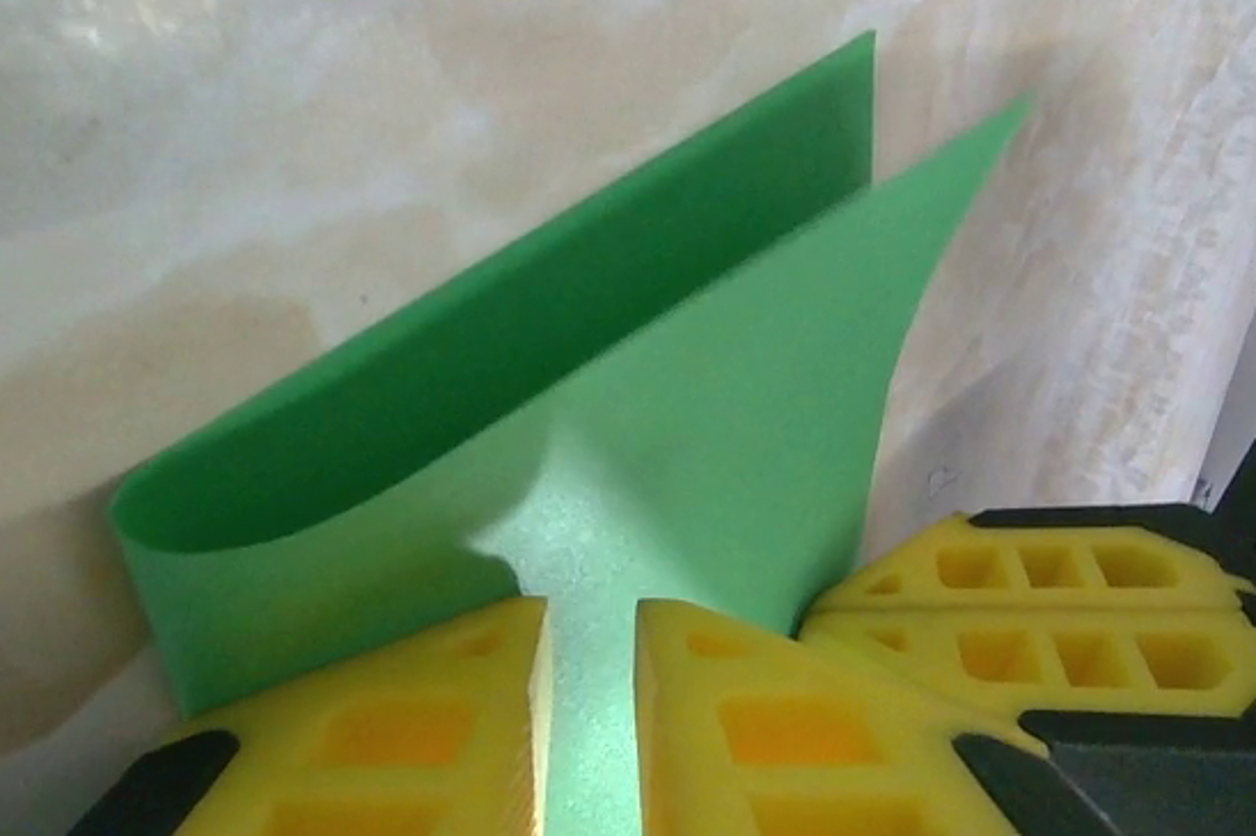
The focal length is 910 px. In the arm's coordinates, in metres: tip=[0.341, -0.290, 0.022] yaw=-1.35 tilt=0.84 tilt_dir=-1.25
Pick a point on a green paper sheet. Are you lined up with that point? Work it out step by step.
Green paper sheet: pixel (629, 413)
Going straight down, the gripper lands at: (566, 624)
Error right in the picture ≈ 0.009 m
Error up in the picture ≈ 0.023 m
Picture right, in the arm's axes = (cos(yaw), sin(yaw)) = (cos(-1.35), sin(-1.35)) = (0.219, -0.976)
Picture up, in the arm's axes = (-sin(yaw), cos(yaw)) = (0.976, 0.219)
Move = error right × picture right + error up × picture up = 0.009 × (0.219, -0.976) + 0.023 × (0.976, 0.219) = (0.024, -0.004) m
Target = tip + move = (0.341, -0.290) + (0.024, -0.004) = (0.365, -0.294) m
Distance to move = √(0.024² + (-0.004)²) = 0.024 m
Lined up (within 0.02 m)? 0.024 ≥ 0.02, so no
